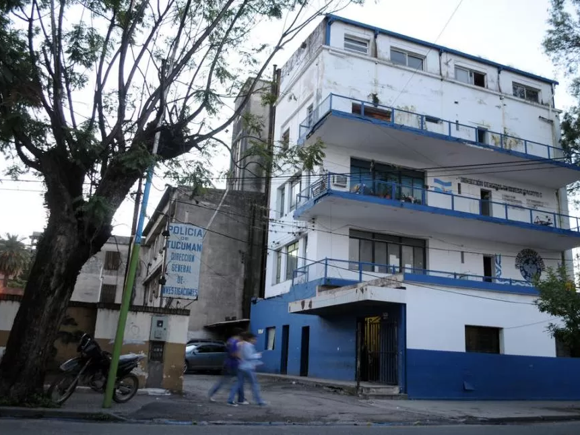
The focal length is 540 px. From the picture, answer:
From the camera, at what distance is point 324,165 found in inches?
916

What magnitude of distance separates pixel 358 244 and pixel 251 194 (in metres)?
10.4

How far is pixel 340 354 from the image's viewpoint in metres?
20.8

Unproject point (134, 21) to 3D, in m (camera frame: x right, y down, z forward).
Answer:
(-3.35, -4.23, 11.66)

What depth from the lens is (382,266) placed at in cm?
2339

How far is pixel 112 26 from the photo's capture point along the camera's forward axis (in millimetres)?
11822

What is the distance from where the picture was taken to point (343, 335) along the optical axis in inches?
820

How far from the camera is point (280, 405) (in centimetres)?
1249

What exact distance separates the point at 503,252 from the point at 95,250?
68.1 feet

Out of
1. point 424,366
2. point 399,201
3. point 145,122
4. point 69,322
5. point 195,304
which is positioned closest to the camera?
point 145,122

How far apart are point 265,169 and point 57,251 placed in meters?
4.85

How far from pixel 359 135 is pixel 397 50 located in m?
5.96

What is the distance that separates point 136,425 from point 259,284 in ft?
72.3

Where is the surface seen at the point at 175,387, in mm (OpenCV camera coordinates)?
(-2938, 4366, 13904)

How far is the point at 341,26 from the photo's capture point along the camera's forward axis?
25.4 meters

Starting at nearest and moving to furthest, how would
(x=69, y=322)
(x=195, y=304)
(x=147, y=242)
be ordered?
1. (x=69, y=322)
2. (x=195, y=304)
3. (x=147, y=242)

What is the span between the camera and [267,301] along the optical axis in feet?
89.7

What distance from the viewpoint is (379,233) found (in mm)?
24029

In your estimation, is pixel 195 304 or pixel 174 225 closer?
pixel 174 225

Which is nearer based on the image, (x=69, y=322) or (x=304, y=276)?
(x=69, y=322)

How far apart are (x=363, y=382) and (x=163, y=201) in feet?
72.4

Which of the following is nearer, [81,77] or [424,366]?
[81,77]

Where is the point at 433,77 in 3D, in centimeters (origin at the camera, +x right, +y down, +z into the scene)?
(699, -684, 2633)
